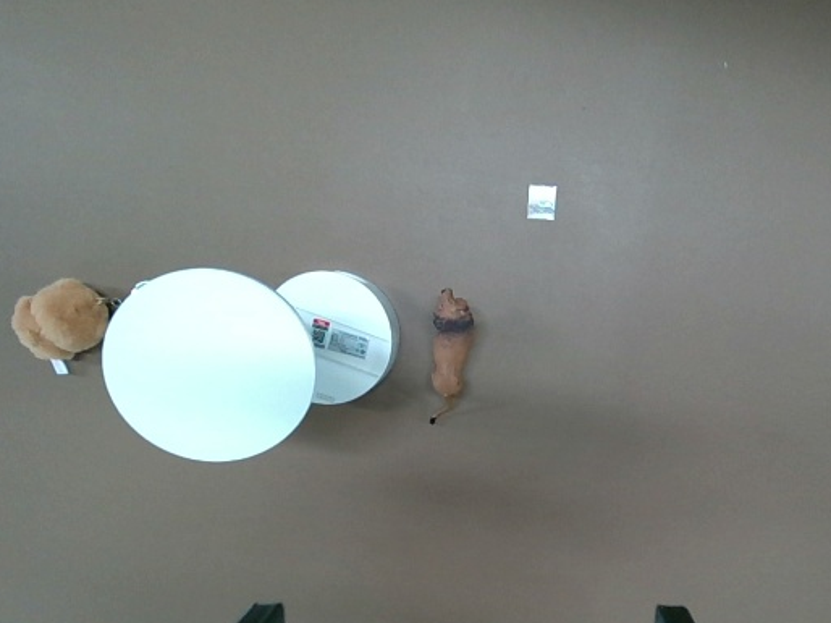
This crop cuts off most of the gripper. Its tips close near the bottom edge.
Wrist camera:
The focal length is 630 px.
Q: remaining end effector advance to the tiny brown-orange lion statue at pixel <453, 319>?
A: 348 millimeters
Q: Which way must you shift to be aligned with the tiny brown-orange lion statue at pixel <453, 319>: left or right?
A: left
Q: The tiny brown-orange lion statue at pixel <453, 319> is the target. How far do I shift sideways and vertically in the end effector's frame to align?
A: 37 millimeters left, 82 millimeters up
